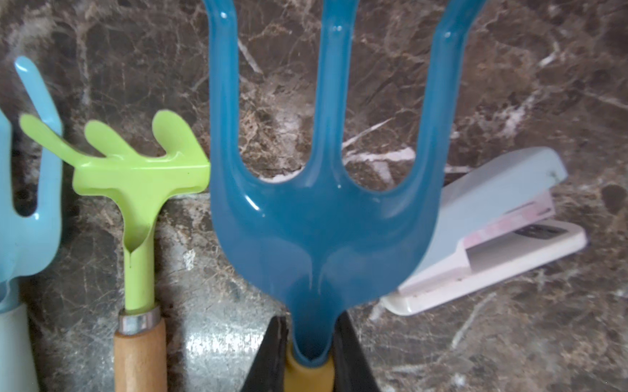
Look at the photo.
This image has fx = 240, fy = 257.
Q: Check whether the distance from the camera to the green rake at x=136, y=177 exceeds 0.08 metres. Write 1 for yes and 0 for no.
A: 1
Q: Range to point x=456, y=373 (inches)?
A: It's roughly 6.2 inches from the lens.
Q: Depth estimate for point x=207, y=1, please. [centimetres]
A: 12.6 centimetres or so.
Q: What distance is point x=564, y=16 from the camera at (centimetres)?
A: Roughly 14.8 centimetres.
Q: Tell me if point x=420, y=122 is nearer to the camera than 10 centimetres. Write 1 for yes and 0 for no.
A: 0
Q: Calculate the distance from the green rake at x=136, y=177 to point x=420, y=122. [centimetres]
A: I get 15.9 centimetres.
